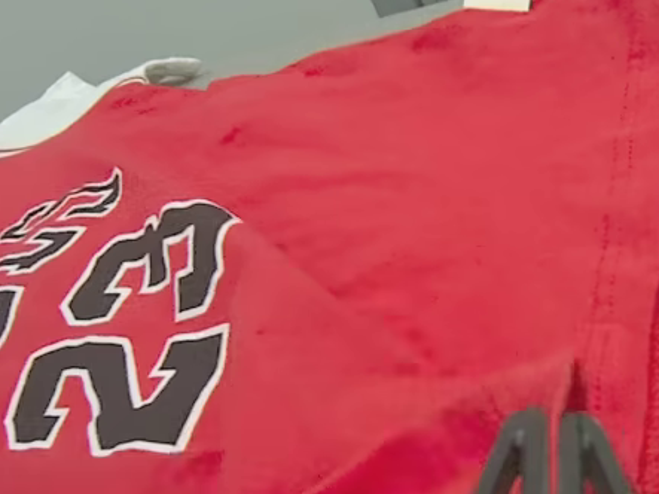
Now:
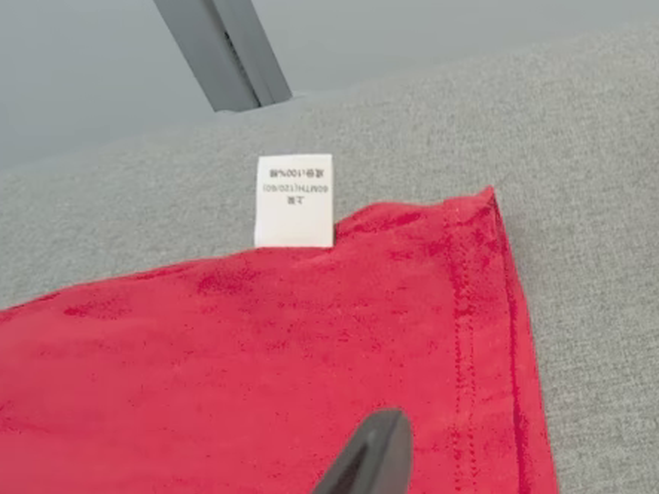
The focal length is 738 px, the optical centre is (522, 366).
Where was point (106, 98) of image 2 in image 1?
[274, 5]
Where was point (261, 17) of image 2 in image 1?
out of view
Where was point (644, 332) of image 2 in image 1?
out of view
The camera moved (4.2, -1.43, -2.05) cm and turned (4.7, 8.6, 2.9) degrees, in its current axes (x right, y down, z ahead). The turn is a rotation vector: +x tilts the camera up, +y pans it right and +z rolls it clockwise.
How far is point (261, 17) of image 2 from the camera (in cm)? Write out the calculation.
In image 1: out of view, so can't triangulate
Estimated depth ≈ 62.9 cm
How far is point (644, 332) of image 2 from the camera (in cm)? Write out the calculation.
In image 1: out of view, so can't triangulate
Estimated depth ≈ 22.5 cm
